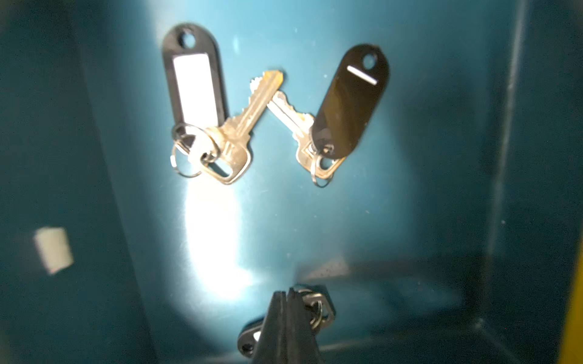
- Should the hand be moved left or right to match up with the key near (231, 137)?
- left
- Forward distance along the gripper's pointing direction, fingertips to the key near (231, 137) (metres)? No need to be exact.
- 0.03 m
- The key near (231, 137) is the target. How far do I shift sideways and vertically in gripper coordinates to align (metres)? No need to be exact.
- left: 0.02 m, up: 0.06 m
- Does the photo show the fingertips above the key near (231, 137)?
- no
